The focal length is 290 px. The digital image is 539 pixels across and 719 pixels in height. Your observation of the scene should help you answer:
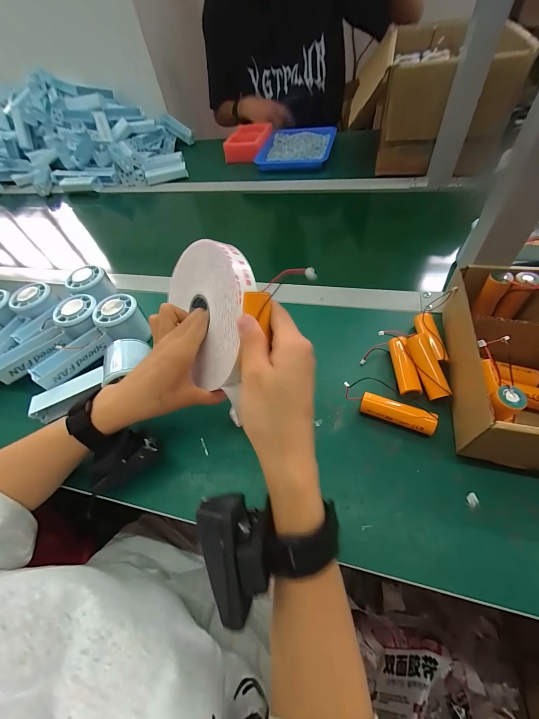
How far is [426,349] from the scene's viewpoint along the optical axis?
320 mm

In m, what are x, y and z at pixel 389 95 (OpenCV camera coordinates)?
(0.211, -0.464, 0.511)

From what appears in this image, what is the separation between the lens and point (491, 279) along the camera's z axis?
1.022 feet

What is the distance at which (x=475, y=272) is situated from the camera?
321 mm

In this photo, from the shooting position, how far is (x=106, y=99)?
805mm

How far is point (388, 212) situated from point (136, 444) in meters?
0.703

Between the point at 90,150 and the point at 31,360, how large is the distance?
2.157ft

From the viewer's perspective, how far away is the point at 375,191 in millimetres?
618

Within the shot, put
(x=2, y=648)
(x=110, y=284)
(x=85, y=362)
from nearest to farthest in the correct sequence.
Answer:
(x=2, y=648) → (x=85, y=362) → (x=110, y=284)

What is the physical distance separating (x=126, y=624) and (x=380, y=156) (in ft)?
2.536

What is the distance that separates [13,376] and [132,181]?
0.584m

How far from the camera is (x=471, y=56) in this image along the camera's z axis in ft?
1.430

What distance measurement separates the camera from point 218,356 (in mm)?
264

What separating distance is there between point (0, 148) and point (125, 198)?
1.324 feet

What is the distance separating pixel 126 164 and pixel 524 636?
131.5 cm

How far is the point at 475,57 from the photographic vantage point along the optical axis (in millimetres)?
434

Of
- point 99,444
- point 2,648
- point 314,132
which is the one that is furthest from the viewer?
point 314,132

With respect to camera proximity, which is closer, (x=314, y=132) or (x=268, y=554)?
(x=268, y=554)

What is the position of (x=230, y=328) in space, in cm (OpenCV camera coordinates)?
(-3.3, -2.6, 24.5)

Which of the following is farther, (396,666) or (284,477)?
(396,666)

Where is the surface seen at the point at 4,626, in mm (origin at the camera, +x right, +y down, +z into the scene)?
(-148, 149, 163)

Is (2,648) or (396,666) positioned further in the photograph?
(396,666)

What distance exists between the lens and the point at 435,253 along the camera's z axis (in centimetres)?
73.5
